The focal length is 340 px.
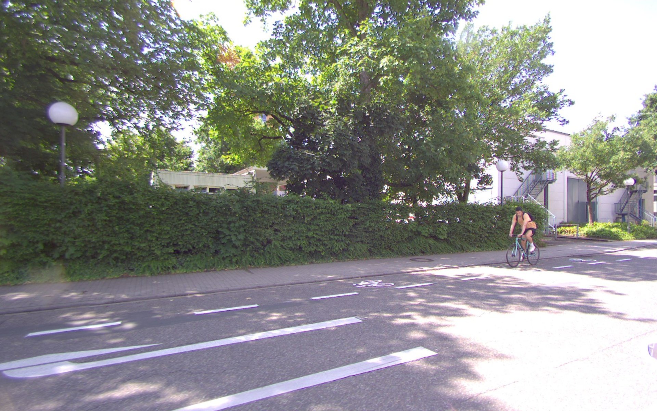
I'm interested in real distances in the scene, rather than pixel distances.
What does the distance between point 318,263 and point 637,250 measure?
13665 mm

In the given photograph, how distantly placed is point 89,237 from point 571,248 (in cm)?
1699

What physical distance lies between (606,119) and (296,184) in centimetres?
2407

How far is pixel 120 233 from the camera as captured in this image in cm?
793

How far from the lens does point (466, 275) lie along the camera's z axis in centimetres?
806

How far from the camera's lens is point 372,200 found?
11.8 metres

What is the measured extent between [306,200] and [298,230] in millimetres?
914

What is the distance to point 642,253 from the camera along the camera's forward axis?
12910 millimetres

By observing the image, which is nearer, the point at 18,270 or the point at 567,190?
the point at 18,270

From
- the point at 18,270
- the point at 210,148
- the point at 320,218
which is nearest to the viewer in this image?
the point at 18,270

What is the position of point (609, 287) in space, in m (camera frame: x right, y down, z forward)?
(5.64, 1.54, 6.82)

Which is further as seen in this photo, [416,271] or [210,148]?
[210,148]

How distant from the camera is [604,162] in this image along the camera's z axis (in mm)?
21965

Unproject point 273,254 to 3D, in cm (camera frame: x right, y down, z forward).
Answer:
(-165, 130, 968)

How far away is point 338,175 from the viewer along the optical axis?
42.6 ft

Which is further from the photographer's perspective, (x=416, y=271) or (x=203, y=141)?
(x=203, y=141)

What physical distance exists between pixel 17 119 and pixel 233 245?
237 inches

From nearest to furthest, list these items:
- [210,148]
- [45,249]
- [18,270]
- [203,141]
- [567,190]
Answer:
[18,270]
[45,249]
[567,190]
[210,148]
[203,141]

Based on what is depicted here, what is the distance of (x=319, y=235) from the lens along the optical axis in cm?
1046

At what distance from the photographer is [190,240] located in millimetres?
8755

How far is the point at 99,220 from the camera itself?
772 centimetres

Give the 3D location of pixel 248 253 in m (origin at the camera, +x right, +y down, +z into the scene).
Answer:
(-2.32, 1.24, 9.52)

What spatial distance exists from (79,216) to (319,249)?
6177 millimetres
